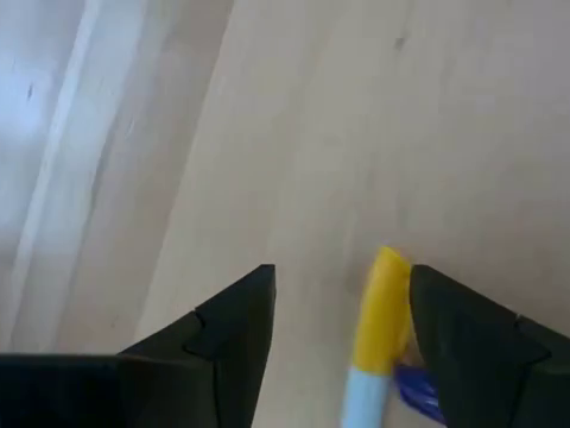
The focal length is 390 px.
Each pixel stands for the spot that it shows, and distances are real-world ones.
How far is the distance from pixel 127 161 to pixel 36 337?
0.105 meters

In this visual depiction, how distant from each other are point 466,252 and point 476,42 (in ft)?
0.222

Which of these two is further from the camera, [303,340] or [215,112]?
[215,112]

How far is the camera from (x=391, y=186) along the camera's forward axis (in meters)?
0.128

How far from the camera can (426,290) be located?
9.0 cm

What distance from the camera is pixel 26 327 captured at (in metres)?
0.208

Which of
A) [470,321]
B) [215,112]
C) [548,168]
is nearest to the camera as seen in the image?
[470,321]

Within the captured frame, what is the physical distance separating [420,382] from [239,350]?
0.230ft

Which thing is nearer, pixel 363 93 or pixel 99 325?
pixel 363 93

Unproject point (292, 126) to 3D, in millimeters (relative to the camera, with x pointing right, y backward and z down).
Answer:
(3, -148, -33)

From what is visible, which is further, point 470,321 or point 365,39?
point 365,39

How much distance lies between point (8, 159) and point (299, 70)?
18.6 centimetres

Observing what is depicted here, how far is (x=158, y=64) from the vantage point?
18.3 centimetres

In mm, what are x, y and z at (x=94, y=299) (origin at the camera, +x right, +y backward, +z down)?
(-90, -188, 40)

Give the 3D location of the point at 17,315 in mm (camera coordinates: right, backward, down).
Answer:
(-143, -213, 55)

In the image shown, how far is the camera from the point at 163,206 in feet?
0.569

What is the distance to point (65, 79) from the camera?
21.4 centimetres

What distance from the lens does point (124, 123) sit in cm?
19.0

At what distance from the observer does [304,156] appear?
144 mm

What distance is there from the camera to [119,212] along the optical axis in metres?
0.186

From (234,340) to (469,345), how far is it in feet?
0.146

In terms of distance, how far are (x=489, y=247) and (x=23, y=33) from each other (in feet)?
0.905

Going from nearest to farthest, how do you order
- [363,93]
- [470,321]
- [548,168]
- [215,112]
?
[470,321], [548,168], [363,93], [215,112]
